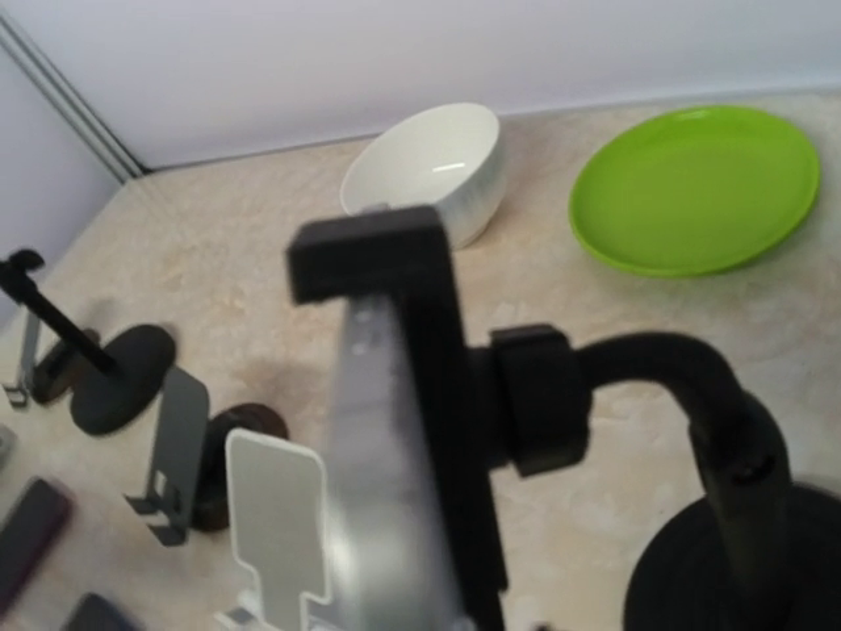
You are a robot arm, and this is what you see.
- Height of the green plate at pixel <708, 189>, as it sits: 0.017 metres
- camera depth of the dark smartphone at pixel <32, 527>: 0.470 metres
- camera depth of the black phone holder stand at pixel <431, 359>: 0.099 metres
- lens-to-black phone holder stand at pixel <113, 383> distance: 0.532 metres
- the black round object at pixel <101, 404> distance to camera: 0.521 metres
